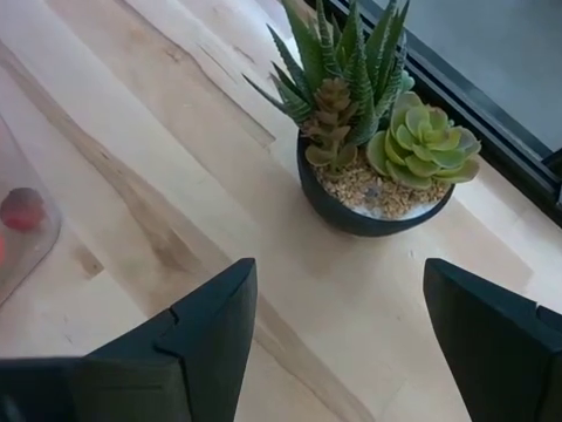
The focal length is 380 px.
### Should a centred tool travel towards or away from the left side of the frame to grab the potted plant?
away from

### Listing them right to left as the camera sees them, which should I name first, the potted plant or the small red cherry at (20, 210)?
the potted plant

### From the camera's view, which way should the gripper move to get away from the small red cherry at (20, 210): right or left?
right

